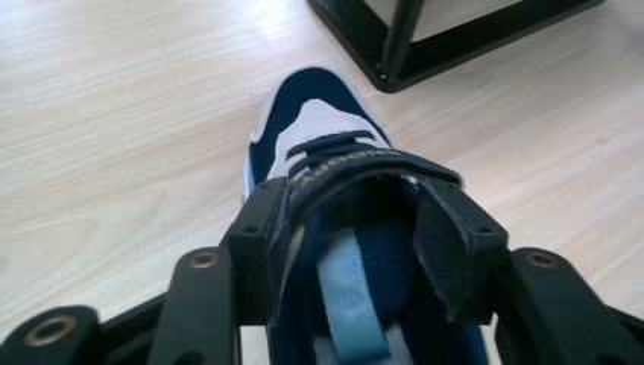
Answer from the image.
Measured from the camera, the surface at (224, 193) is 21.1 centimetres away.
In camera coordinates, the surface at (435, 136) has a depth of 23.8 centimetres.
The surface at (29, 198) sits 20.3 centimetres from the camera.
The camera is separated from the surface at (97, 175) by 21.2 centimetres.
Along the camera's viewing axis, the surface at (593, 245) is 20.7 centimetres out.
